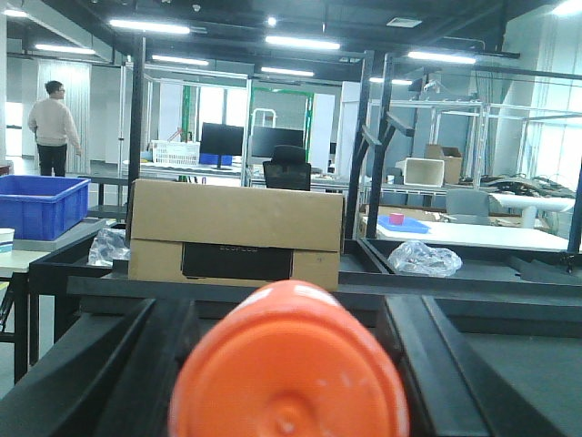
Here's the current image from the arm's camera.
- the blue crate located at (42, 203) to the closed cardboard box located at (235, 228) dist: 83.0 centimetres
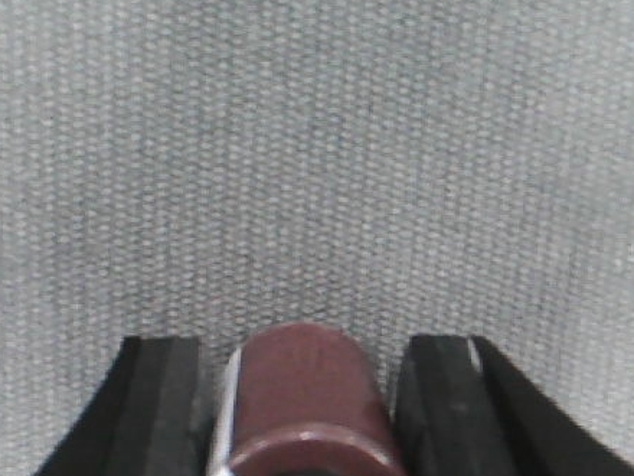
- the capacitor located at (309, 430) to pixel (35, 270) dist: 6.3 centimetres
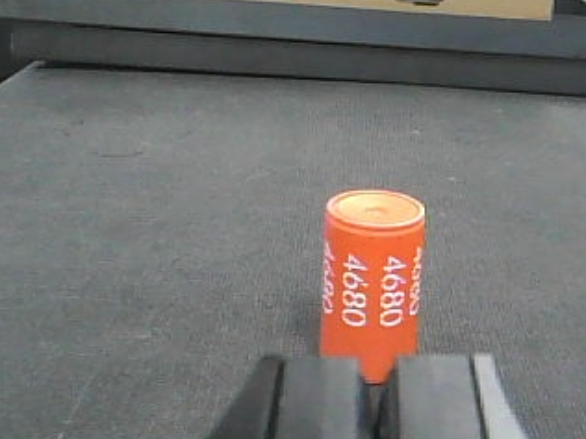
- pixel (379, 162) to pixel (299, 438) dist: 62.4 centimetres
